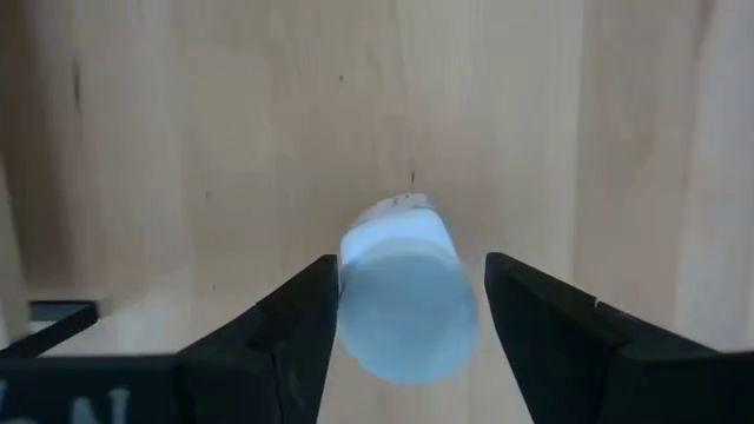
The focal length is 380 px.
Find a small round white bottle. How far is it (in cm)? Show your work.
Position in the image: (405, 293)
Edge pixels: (338, 313), (466, 271)
Size in the image = √((466 − 338)² + (313 − 271)²) = 135 px
True size ≈ 3.7 cm
Distance = focal length × true size / size in the image = 380 × 3.7 / 135 = 10.4 cm
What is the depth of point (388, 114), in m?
0.17
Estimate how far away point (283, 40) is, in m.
0.17
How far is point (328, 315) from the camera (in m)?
0.10
